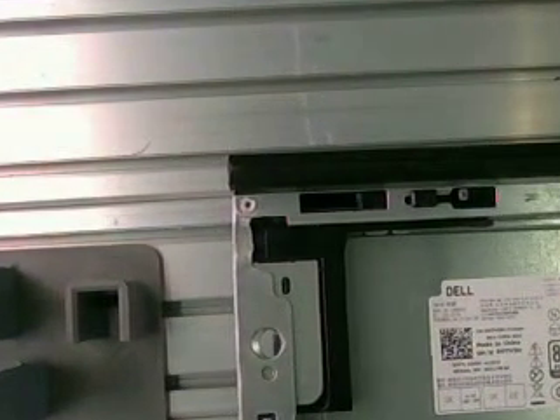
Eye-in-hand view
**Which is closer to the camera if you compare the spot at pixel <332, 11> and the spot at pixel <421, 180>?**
the spot at pixel <421, 180>

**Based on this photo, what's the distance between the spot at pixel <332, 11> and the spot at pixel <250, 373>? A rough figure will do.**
0.25 meters

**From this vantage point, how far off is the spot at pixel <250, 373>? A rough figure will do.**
0.20 meters

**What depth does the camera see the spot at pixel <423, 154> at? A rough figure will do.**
0.21 meters

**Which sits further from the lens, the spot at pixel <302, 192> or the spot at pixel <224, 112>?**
the spot at pixel <224, 112>

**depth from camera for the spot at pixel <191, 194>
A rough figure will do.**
0.38 meters

